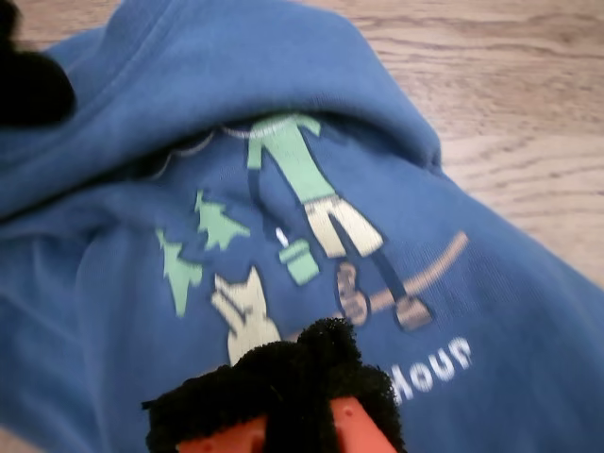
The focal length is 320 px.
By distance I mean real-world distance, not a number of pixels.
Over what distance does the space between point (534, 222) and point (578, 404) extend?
82 millimetres

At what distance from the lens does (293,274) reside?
12.8 centimetres

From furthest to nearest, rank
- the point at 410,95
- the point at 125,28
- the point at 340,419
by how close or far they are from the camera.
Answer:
the point at 410,95
the point at 125,28
the point at 340,419

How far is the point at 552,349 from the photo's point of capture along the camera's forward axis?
12.2 cm

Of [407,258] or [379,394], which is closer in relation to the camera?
[379,394]

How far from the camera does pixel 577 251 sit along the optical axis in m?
0.154

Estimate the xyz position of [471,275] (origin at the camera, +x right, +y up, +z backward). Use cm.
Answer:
(7.8, -2.0, -12.9)

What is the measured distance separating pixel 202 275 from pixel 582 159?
197 millimetres

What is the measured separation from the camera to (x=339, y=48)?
0.439 feet

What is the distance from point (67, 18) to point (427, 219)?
0.256m

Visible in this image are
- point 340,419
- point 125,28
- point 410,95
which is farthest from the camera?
point 410,95

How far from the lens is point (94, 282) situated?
0.468 feet

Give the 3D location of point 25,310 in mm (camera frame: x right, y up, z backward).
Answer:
(-125, -42, -161)

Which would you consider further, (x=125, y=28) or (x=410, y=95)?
(x=410, y=95)

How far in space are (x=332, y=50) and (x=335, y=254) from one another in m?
0.084

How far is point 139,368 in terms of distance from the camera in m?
0.130

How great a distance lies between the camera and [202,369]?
0.407 feet

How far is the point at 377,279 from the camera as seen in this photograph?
0.130 m

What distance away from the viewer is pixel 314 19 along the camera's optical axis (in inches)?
5.30

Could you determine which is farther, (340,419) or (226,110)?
(226,110)

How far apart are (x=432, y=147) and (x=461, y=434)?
119 millimetres

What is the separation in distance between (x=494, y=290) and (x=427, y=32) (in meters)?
0.144

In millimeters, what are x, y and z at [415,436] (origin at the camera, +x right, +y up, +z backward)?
(55, -82, -125)
